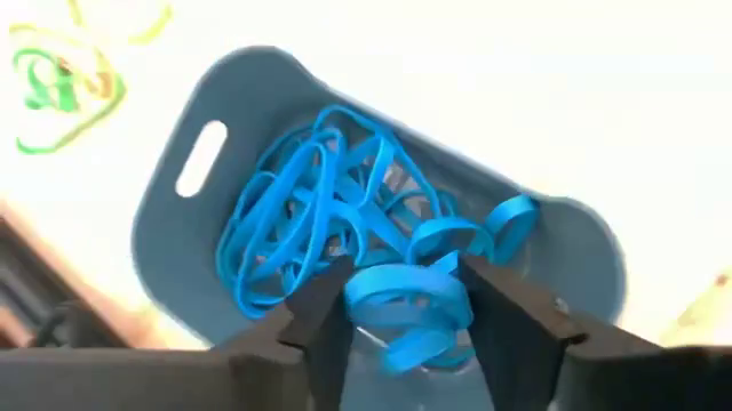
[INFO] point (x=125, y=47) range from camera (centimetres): 20.7
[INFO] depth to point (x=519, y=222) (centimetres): 13.1
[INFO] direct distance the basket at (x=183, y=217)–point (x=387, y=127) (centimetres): 9.0
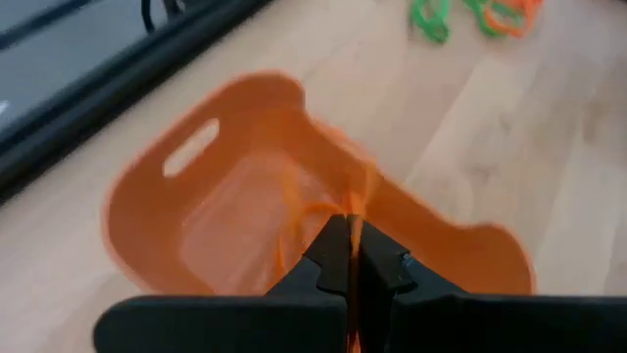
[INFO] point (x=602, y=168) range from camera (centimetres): 23.8
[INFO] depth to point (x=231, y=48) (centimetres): 21.9
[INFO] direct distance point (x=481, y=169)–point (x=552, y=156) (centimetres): 6.5
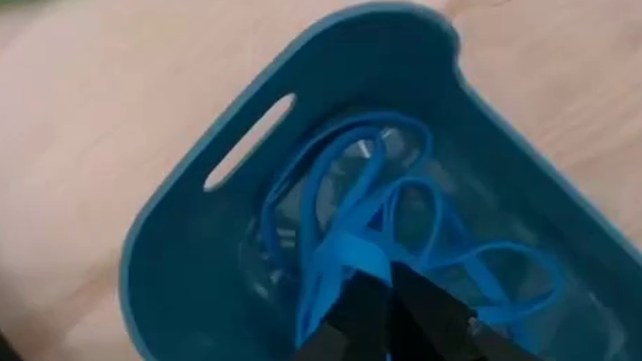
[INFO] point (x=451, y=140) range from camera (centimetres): 14.5
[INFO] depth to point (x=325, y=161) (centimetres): 15.1
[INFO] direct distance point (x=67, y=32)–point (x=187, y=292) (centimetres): 10.8
